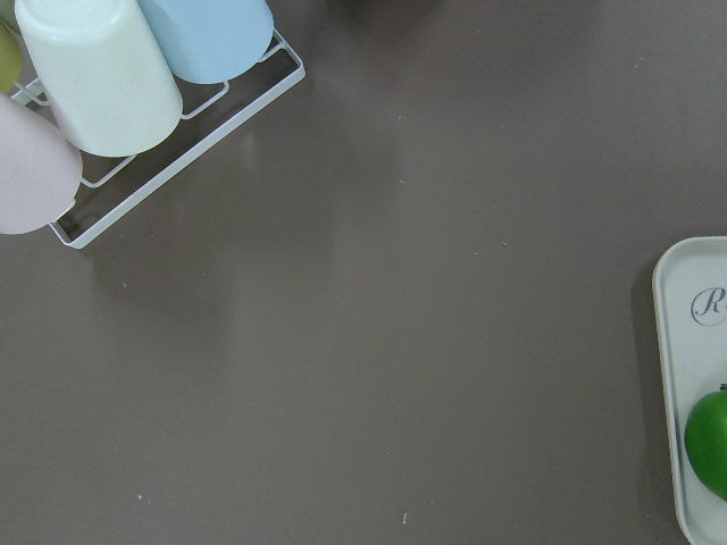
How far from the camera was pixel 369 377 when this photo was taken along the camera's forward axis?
1.249 feet

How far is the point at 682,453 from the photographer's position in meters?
0.360

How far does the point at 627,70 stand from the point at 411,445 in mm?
330

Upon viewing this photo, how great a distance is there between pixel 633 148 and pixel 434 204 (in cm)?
15.7

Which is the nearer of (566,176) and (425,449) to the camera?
(425,449)

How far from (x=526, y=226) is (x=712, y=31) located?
0.721ft

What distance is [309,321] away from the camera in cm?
38.9

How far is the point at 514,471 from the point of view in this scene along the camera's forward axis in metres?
0.367

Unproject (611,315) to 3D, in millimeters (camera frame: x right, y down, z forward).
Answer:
(179, 28, 381)

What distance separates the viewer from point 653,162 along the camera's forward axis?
398 millimetres

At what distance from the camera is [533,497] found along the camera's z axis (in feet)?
1.193

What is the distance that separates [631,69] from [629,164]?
0.254ft

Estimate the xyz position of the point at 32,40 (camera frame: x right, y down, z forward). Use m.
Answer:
(-0.167, -0.119, 0.264)

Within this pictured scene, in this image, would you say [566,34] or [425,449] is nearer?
[425,449]

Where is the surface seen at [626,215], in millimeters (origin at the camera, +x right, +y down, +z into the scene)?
(195, -45, 392)

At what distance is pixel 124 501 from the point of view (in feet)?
1.225

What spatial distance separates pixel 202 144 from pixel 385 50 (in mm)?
162

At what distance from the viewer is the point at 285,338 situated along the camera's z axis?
0.388 meters

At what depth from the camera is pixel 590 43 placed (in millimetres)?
415

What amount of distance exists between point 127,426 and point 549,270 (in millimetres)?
327

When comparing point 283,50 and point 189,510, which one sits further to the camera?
point 283,50
